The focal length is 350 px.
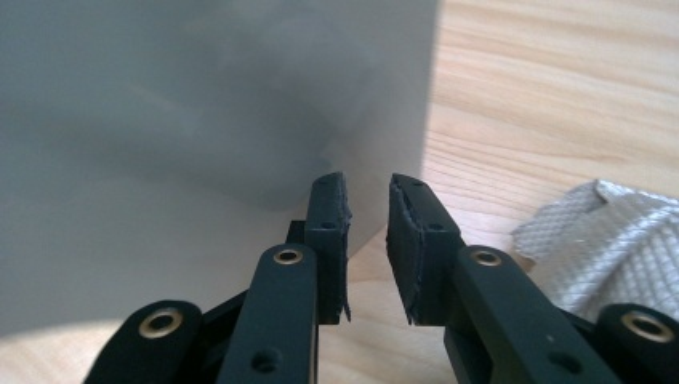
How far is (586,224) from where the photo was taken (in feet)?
0.41

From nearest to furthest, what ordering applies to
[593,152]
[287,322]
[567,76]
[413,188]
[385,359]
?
[287,322], [413,188], [385,359], [593,152], [567,76]

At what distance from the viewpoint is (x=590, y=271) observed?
0.359 ft

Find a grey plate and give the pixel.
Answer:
(208, 136)

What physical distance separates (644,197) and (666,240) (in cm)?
1.6

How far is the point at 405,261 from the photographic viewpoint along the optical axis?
0.283 ft

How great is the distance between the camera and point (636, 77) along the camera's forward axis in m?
0.19

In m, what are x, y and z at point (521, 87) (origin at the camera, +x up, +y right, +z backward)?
(0.061, 0.106, -0.202)

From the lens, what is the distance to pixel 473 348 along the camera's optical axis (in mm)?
68

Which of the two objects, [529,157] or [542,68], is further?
[542,68]

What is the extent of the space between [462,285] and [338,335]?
0.09 metres

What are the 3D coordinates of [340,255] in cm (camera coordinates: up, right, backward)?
(-1.5, 0.0, -8.0)

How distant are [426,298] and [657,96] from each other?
0.20m

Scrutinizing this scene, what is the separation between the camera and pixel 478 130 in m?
0.19

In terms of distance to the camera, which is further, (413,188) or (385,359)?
(385,359)

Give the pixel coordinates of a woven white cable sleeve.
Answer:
[609,240]

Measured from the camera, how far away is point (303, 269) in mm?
69

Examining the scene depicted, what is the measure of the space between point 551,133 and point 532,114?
0.61 inches

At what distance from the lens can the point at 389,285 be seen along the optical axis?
152 millimetres
